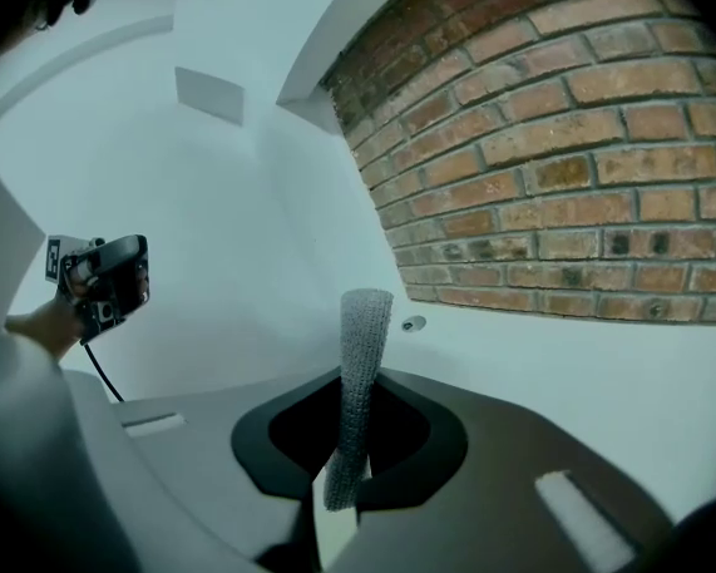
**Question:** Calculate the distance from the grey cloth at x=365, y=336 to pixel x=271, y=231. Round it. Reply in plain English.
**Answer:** Somewhere around 50 cm.

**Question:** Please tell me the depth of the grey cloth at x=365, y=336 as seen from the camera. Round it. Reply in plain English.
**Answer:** About 9 cm.

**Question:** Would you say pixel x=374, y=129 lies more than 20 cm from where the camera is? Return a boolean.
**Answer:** true

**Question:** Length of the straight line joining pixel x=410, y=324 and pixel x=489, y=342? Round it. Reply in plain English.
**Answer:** ~20 cm

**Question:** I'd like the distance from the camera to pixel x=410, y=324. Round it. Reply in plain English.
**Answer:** Around 49 cm.

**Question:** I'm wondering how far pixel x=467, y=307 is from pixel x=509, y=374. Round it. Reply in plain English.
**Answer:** About 21 cm, straight-line.

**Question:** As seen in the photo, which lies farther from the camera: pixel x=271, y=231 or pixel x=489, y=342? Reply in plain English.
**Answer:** Pixel x=271, y=231 is deeper.

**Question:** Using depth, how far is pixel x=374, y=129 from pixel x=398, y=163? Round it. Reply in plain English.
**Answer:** About 11 cm, straight-line.

